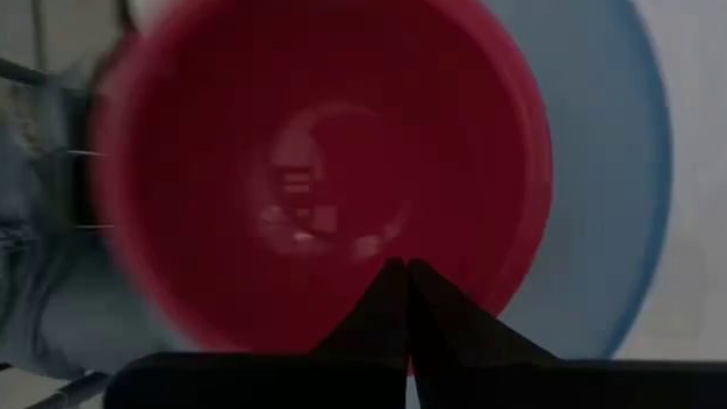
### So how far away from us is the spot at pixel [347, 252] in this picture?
Looks like 14 centimetres.

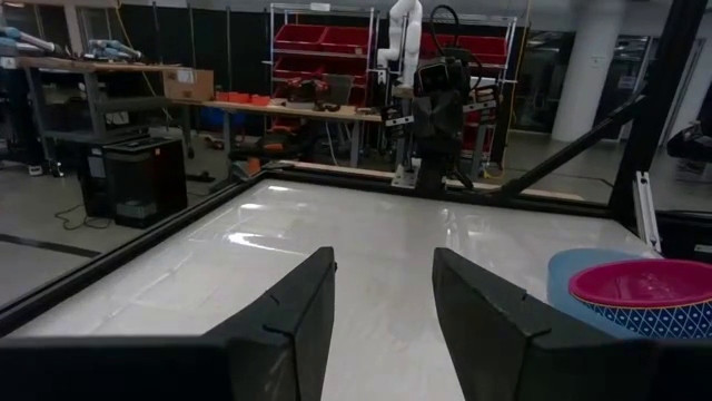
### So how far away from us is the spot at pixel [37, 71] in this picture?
Looks like 304 centimetres.

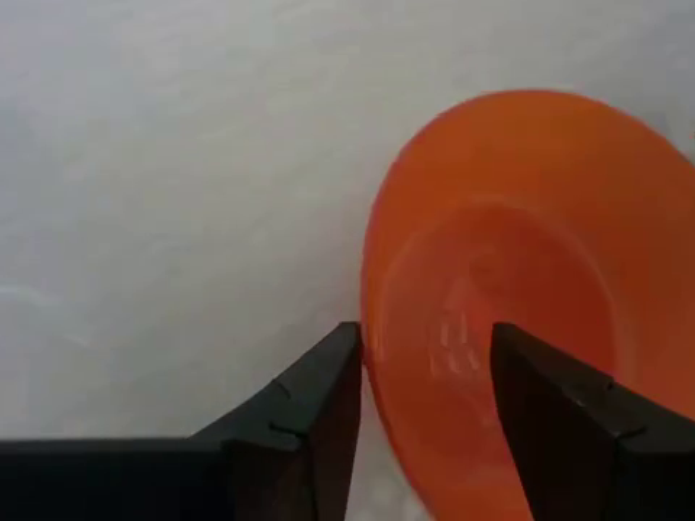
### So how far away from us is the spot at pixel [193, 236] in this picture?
Looks like 15 centimetres.

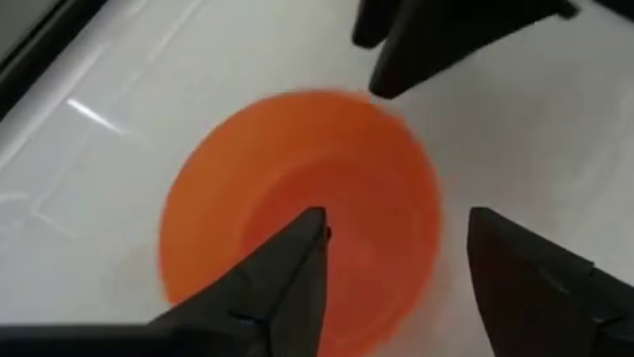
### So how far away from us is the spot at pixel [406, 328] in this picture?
Looks like 21 centimetres.

